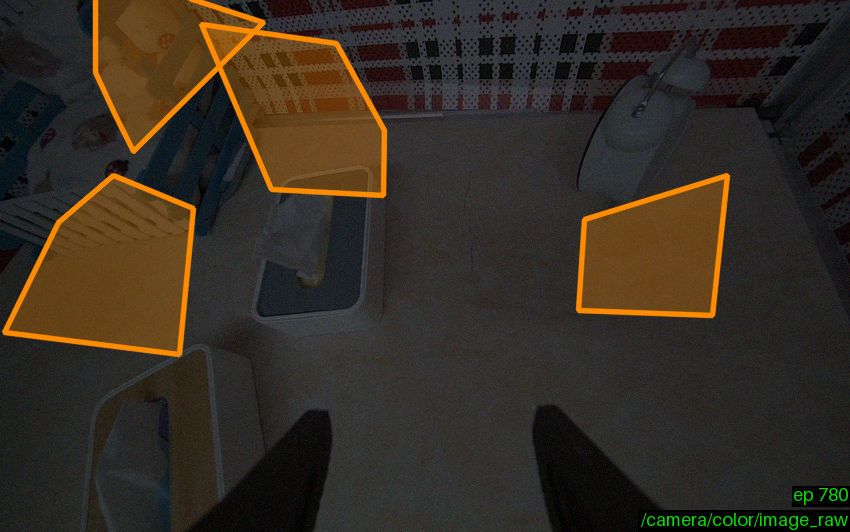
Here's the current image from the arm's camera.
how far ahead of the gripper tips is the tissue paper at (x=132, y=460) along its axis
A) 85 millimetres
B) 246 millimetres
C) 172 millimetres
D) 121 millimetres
A)
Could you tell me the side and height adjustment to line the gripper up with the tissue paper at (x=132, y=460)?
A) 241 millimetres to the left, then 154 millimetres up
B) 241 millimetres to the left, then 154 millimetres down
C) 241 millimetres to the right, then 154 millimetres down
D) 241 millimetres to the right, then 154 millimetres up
B)
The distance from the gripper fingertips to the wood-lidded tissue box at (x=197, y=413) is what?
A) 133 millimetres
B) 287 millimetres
B)
